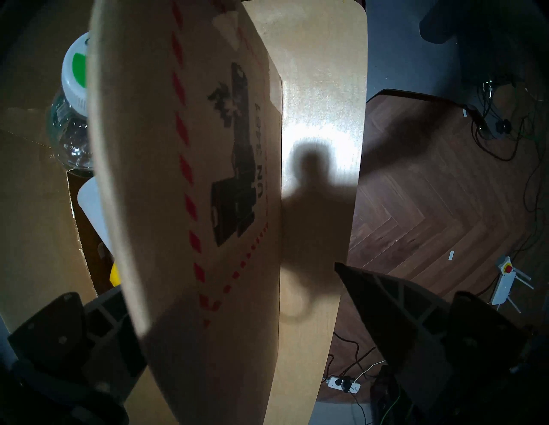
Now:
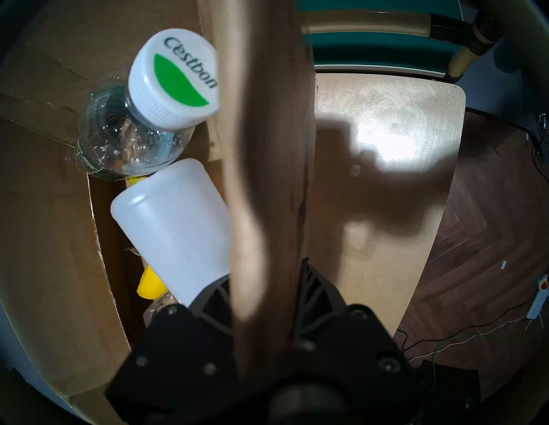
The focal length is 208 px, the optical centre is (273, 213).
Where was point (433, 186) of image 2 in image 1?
[317, 185]
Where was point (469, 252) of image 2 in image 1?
[408, 248]
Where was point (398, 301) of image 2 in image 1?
[303, 368]
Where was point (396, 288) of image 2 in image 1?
[294, 353]
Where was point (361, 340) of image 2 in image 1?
on the gripper
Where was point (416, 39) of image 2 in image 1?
out of view
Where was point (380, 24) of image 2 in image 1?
out of view
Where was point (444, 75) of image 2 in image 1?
out of view
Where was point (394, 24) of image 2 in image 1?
out of view
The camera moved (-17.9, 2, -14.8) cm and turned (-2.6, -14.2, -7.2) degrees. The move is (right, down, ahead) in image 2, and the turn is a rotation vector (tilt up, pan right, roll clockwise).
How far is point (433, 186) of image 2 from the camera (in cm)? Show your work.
Match in image 1: (317, 185)
Lens distortion: too large to triangulate
Depth by eye ≈ 31.8 cm
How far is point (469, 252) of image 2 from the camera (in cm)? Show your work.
Match in image 1: (408, 248)
Lens distortion: too large to triangulate
Depth by eye ≈ 91.3 cm
